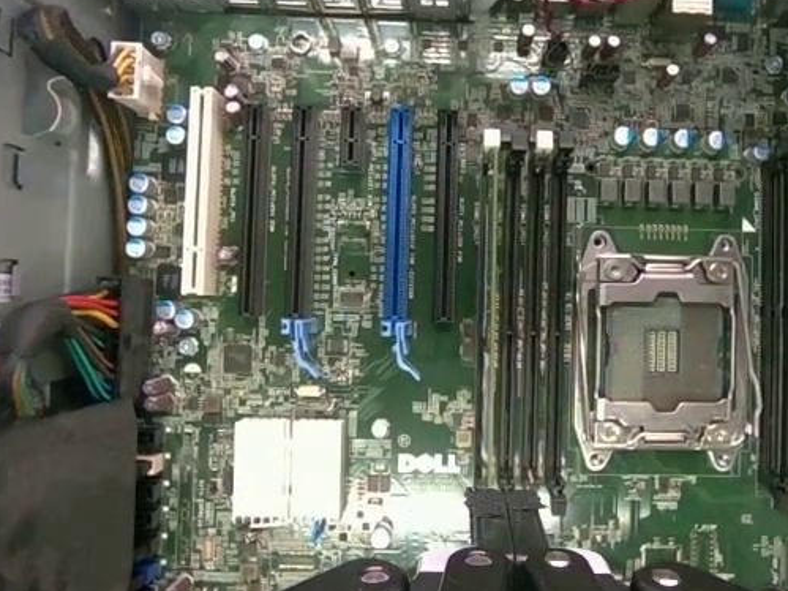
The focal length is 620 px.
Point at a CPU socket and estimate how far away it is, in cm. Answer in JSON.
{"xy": [662, 348], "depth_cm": 26.9}
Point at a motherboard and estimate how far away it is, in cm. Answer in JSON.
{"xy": [455, 258], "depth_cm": 26.9}
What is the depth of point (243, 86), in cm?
26.9
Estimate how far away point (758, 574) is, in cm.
27.0
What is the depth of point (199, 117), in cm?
25.5
